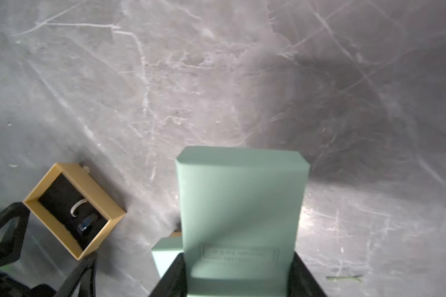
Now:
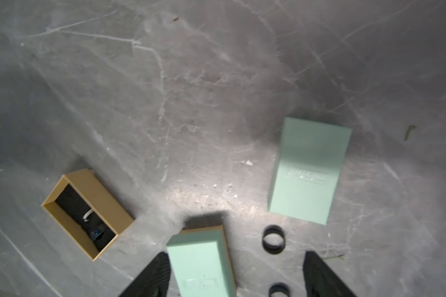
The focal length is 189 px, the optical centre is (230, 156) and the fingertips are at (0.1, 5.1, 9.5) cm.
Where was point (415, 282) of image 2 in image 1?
out of view
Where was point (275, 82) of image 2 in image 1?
[268, 59]
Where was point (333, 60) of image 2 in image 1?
[345, 22]
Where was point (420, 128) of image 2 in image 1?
out of view
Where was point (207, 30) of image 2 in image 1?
[186, 3]
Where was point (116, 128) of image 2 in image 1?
[104, 123]
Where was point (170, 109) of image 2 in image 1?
[153, 100]
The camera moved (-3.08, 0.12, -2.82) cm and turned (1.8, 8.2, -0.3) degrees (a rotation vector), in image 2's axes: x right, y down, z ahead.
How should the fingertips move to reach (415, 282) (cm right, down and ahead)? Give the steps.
In image 1: out of view, so can't triangulate
Estimated depth ≈ 17.4 cm
Right of the camera ≈ 17.1 cm
Down from the camera ≈ 11.0 cm
Offset = (right, down, depth) - fingertips = (17.1, 11.0, 17.4) - (0.1, 5.1, 9.5) = (17.0, 5.9, 7.9) cm
If I closed now, would that point be between the fingertips? no
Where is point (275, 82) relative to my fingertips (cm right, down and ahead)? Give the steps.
In image 1: (268, 59)
Lens distortion: small
Corrected for the turn = (268, 59) rotated by (-1.8, -8.2, 0.3) degrees = (241, 68)
Shift in x = 241 - 275 = -34 px
Pixels from centre = 241 - 230 = 11 px
Depth = (focal length · move right - pixels from centre · move ahead) / shift = (189 · (-3.08) - 11 · (-2.82)) / (-34) = (-582.12 - (-31.02)) / (-34) = -551.1 / (-34) = 16.2 cm
Right of the camera ≈ 3.8 cm
Down from the camera ≈ -5.9 cm
Offset = (right, down, depth) - fingertips = (3.8, -5.9, 16.2) - (0.1, 5.1, 9.5) = (3.7, -11.0, 6.7) cm
If I closed now, would that point be between the fingertips? no
